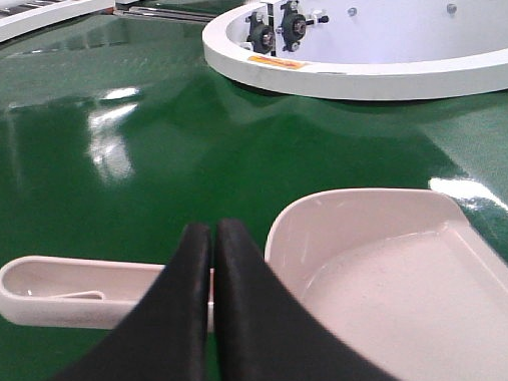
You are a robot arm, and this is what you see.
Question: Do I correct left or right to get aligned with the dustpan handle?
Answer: Easy: left.

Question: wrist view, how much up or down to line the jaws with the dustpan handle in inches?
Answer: A correction of 3.2 inches down.

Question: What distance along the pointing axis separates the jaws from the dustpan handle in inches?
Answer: 3.4 inches along the approach axis.

